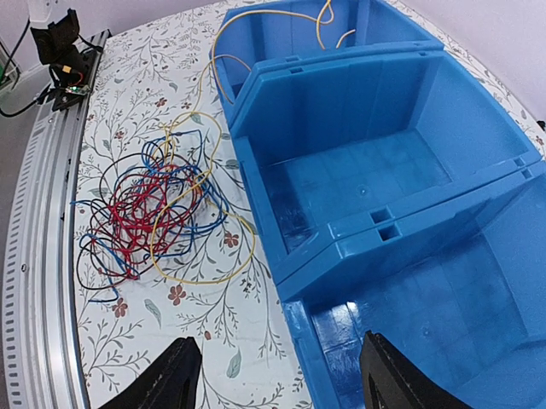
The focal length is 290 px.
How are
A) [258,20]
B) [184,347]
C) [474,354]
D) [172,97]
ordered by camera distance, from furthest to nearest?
[172,97], [258,20], [474,354], [184,347]

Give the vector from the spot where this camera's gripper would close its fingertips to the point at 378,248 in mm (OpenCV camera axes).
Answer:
(55, -28, 55)

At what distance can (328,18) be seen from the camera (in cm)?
32.9

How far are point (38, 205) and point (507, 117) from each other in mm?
547

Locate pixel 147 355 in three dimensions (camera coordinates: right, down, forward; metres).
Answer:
(-0.114, 0.139, 0.221)

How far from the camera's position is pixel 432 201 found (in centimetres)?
15.5

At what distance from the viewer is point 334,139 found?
30.6 cm

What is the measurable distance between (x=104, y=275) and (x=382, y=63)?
0.34 meters

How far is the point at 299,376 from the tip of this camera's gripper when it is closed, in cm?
14.8

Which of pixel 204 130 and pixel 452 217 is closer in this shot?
pixel 452 217

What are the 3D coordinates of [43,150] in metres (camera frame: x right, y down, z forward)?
(-0.371, -0.084, 0.363)

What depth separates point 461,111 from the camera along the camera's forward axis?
0.24 m

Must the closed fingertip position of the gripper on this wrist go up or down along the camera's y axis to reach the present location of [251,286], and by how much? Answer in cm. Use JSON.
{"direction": "down", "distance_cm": 2.2}

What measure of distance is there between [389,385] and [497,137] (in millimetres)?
242

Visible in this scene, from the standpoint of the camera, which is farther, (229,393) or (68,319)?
(68,319)

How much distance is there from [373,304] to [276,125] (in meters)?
0.18

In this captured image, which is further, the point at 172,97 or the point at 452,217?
the point at 172,97

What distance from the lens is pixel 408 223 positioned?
0.492 feet

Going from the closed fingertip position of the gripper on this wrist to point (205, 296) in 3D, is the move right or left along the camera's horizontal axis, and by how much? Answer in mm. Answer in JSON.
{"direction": "left", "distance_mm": 63}

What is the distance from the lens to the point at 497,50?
1.271 feet

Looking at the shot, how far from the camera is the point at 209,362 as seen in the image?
0.22 m

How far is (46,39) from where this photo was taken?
0.33 m

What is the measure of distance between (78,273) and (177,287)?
12.4 cm

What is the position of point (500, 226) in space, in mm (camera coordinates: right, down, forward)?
(221, 23, 224)

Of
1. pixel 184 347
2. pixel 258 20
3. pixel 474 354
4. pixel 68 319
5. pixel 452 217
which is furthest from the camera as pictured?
pixel 258 20

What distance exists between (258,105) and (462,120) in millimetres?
203

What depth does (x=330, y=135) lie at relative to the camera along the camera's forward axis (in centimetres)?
29.8
